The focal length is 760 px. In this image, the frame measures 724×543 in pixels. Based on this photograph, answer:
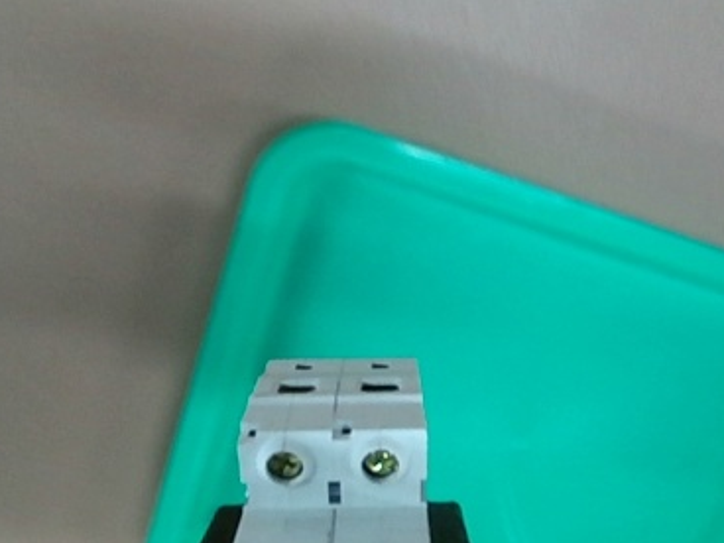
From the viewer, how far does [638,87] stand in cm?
33.2

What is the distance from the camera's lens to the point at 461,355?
0.372m

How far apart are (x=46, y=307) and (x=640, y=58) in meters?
0.295

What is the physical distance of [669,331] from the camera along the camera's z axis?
1.212ft

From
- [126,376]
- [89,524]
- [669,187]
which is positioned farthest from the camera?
[89,524]

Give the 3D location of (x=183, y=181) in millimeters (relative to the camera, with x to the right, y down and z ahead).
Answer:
(-80, -40, 345)

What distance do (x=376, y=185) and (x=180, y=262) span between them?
98mm

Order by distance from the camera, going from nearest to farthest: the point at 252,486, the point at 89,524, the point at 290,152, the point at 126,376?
the point at 252,486, the point at 290,152, the point at 126,376, the point at 89,524

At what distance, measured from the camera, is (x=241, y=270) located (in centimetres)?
33.2

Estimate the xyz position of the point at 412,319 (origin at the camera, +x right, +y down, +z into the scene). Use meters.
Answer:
(0.024, 0.023, 0.366)

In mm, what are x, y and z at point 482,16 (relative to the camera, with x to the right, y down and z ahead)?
(52, -109, 322)

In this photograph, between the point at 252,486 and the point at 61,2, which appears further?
the point at 61,2

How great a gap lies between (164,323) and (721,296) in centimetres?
26.9

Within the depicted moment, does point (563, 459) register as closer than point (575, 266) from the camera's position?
No

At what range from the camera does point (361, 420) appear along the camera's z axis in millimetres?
151

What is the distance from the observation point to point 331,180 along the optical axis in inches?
13.45

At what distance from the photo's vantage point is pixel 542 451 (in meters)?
0.390

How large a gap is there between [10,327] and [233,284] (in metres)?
0.118

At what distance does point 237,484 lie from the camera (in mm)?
396

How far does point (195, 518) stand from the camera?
0.381m

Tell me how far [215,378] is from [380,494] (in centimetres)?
21.4

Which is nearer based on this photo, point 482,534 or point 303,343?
point 303,343

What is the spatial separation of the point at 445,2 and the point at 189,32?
0.358ft
